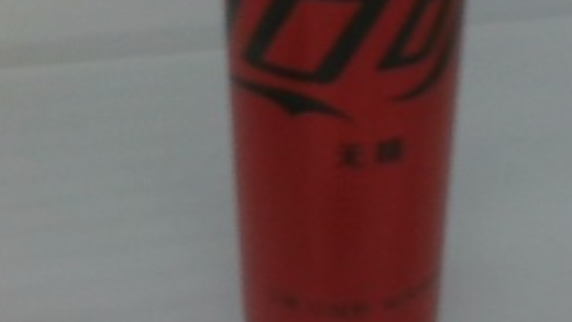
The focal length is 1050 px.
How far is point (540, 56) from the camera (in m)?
0.447
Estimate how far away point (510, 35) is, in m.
0.460
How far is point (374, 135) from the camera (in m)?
0.232
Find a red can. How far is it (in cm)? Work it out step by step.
Pixel: (341, 89)
Edges: (230, 81), (455, 81)
Span in the image = 455 - 230 = 225 px
Real span ≈ 5.1 cm
Distance from the camera = focal length * real span / span in the image = 1050 * 5.1 / 225 = 23.8 cm
